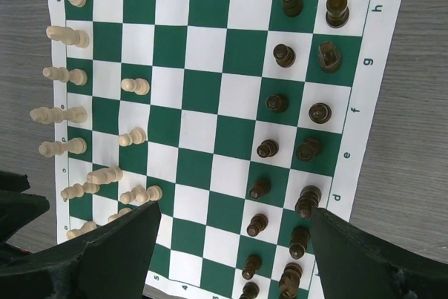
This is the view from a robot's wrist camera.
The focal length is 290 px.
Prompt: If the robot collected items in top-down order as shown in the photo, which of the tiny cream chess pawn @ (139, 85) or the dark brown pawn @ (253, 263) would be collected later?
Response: the dark brown pawn

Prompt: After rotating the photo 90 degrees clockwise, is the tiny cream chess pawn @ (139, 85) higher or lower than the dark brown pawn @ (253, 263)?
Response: higher

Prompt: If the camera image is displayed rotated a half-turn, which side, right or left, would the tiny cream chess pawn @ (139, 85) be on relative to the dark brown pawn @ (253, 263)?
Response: right

